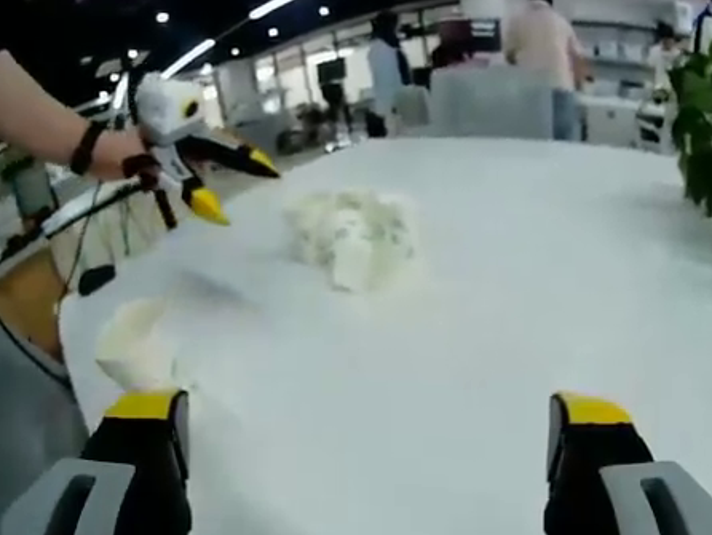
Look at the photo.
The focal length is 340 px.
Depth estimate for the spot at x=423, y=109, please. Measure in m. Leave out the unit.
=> 2.084
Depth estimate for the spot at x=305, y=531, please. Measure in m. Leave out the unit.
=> 0.159
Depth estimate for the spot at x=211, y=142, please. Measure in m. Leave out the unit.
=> 0.376
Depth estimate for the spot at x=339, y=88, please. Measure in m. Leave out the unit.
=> 4.490
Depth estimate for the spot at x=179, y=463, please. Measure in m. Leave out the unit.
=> 0.076
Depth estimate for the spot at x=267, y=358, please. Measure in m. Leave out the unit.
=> 0.308
